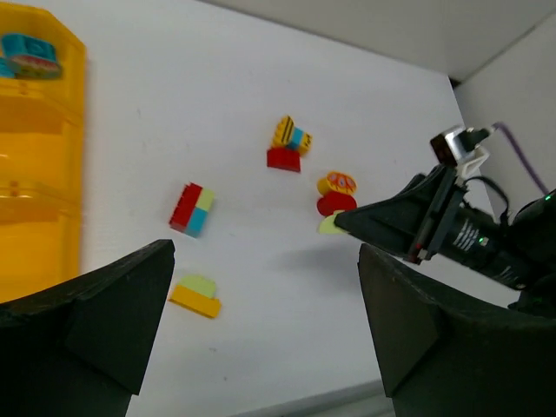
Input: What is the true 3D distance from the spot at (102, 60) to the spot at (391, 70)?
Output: 63.8 centimetres
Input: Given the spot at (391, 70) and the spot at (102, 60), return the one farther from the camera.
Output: The spot at (391, 70)
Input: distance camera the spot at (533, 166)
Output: 78.6 centimetres
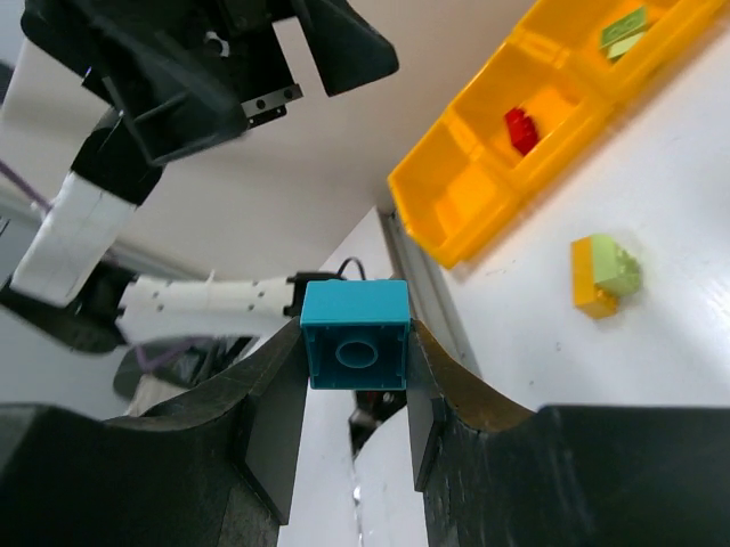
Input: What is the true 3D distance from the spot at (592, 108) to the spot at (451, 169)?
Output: 22.5 centimetres
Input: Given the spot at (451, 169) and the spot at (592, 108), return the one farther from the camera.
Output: The spot at (451, 169)
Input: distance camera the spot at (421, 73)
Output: 67.5 centimetres
